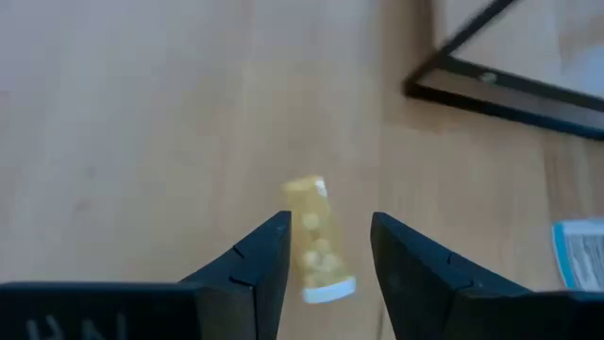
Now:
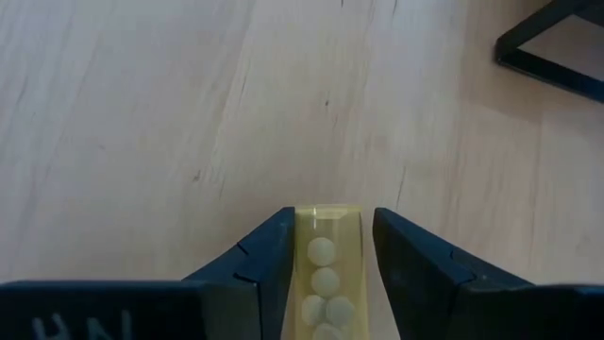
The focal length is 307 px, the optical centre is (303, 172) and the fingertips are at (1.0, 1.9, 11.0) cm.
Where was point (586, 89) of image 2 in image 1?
[472, 107]
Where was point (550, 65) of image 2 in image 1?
[440, 94]
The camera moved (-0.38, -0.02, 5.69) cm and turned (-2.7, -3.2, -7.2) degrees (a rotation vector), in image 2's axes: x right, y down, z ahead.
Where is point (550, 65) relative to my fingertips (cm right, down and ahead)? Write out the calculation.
Same point in image 1: (440, 94)
Lens distortion: small
Without the rotation = (440, 94) rotated by (2.7, 3.2, 7.2) degrees = (473, 96)
Parallax in x = 473 - 550 = -77 px
Pixels from centre = 473 - 303 = 170 px
Depth = (focal length * move right - pixels from centre * move ahead) / parallax = (307 * (-0.38) - 170 * 5.69) / (-77) = (-116.66 - 967.3) / (-77) = -1083.96 / (-77) = 14.1 cm
Right of the camera ≈ 11.5 cm
Down from the camera ≈ -5.0 cm
From the fingertips = (right, down, depth) - fingertips = (11.5, -5.0, 14.1) - (1.0, 1.9, 11.0) = (10.5, -6.9, 3.1) cm
If I closed now, would that point be between the fingertips? no
